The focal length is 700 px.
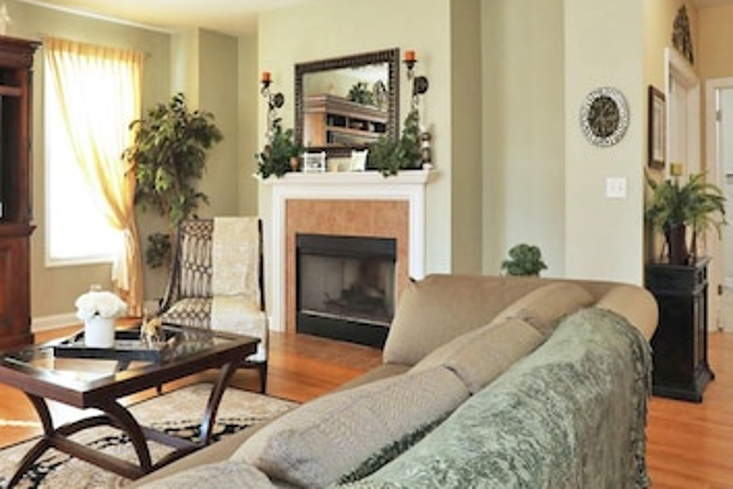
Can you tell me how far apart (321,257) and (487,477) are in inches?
183

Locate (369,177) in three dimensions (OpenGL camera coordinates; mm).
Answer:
(5, 498, -5187)

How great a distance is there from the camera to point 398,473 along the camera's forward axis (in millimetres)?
929

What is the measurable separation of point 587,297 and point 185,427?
6.11 ft

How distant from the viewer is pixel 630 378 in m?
1.94

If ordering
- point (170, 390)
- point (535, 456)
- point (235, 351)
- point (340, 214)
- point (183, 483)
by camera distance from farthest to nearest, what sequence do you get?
point (340, 214) → point (170, 390) → point (235, 351) → point (535, 456) → point (183, 483)

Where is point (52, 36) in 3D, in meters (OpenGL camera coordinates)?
(-2.60, 1.73, -5.45)

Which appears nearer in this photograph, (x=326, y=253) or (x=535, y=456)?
(x=535, y=456)

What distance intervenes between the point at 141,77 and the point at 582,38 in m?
3.79

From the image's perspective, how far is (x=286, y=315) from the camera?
18.6ft

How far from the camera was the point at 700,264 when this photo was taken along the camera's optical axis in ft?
14.2

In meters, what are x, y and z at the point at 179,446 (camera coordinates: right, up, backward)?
(-0.73, -0.78, -2.62)

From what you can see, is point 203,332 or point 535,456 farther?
point 203,332

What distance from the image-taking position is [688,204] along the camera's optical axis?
166 inches

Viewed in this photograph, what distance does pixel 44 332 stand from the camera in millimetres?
5286

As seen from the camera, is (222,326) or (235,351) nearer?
(235,351)

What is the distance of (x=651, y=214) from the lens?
4.31 meters

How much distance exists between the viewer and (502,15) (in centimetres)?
538

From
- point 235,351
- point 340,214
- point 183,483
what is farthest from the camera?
point 340,214

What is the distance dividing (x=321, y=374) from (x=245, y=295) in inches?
27.4

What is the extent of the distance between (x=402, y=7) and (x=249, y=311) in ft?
8.50

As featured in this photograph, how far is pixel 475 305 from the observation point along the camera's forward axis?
8.93 feet

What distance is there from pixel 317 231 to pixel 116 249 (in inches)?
76.2
